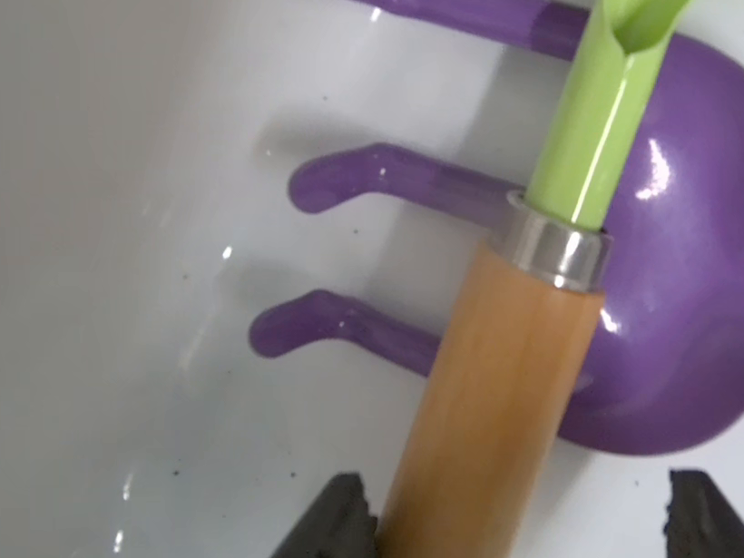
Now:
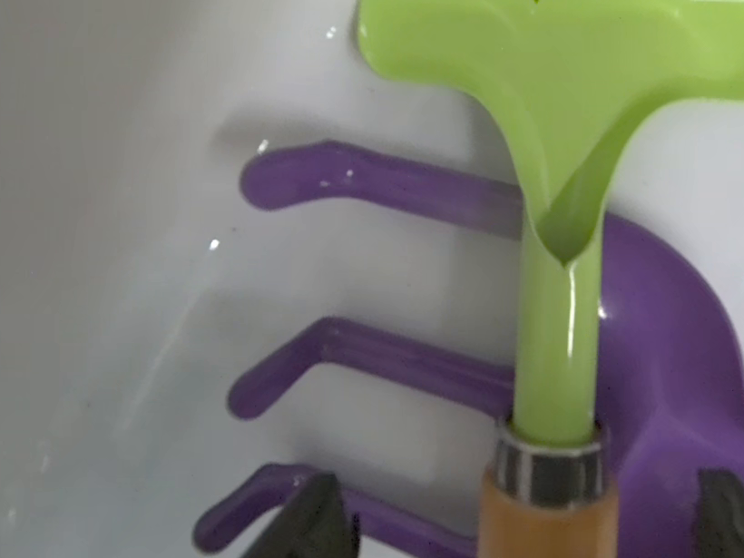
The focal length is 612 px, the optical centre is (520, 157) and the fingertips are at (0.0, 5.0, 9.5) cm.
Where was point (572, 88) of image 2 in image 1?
out of view
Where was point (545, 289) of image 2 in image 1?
[599, 73]
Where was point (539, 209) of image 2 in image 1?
[614, 3]
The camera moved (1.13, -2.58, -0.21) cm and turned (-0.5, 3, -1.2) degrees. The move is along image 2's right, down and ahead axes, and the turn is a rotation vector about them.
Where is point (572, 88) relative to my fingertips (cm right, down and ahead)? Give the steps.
Match in image 1: out of view, so can't triangulate
Estimated depth: about 9.2 cm
Right of the camera = (x - centre x) * depth / focal length = (572 - 520) * 9.2 / 612 = 0.8 cm
Down from the camera = (y - centre y) * depth / focal length = (88 - 157) * 9.2 / 612 = -1.0 cm
Offset = (right, down, depth) - fingertips = (0.8, -1.0, 9.2) - (0.0, 5.0, 9.5) = (0.8, -6.0, -0.3) cm
Between the fingers? no
